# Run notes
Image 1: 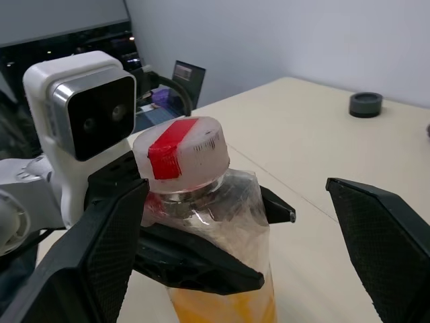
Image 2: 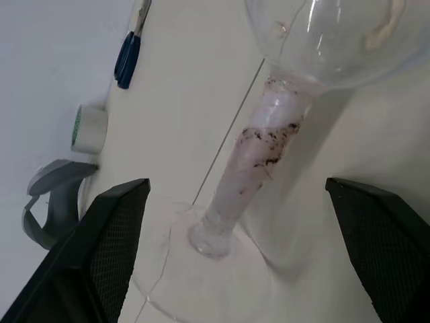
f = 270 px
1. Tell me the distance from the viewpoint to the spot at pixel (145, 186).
10.0 centimetres
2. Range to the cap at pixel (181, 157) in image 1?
10.5 centimetres
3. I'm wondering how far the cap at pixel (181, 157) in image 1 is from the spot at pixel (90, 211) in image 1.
4.2 centimetres
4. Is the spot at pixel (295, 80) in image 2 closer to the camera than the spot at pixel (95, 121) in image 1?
yes
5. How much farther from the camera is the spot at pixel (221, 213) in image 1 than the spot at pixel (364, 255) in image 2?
3.1 centimetres
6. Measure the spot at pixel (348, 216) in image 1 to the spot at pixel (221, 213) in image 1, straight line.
4.6 centimetres
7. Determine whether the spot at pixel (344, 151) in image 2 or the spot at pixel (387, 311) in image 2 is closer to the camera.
the spot at pixel (387, 311) in image 2
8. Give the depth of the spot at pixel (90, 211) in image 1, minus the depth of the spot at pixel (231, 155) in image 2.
-3.3 centimetres
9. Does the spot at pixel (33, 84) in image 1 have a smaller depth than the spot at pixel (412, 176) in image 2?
no
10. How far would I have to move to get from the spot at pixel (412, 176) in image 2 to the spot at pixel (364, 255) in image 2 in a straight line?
3.1 centimetres
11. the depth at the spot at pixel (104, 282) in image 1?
6.4 centimetres
